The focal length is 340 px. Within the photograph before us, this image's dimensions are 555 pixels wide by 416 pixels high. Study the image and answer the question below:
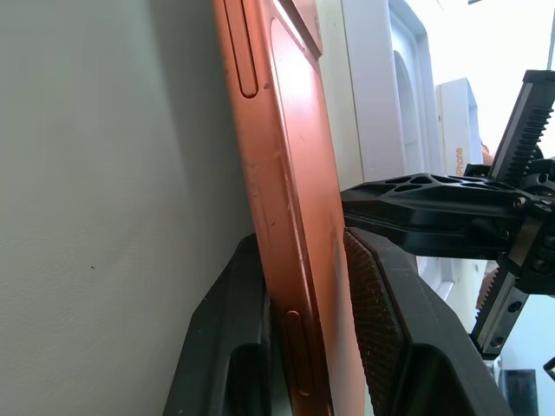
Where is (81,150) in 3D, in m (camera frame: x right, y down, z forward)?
(-0.040, -0.012, 0.070)

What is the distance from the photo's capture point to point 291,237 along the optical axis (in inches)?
2.49

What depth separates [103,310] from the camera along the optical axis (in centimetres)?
7.2

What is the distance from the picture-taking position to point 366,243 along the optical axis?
83 millimetres

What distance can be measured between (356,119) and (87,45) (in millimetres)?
137

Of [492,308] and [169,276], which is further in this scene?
[492,308]

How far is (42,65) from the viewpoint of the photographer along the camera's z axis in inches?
2.58

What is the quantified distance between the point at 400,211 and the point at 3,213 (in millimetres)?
118

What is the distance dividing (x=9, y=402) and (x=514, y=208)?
0.161 meters

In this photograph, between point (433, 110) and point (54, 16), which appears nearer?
point (54, 16)

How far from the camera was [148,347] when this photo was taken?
7.9 cm

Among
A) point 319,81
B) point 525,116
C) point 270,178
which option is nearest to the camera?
point 270,178

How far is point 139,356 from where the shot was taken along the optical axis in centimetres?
7.7

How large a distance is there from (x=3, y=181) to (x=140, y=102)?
0.106 feet

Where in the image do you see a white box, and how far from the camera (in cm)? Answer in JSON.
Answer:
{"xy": [457, 121], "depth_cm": 35.9}

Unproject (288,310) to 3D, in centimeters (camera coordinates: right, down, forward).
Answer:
(0.2, 1.9, 6.6)

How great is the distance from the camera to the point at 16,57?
6.3 centimetres

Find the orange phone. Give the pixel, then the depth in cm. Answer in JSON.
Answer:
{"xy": [290, 217], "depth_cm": 6.3}

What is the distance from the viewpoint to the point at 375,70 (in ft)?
0.564
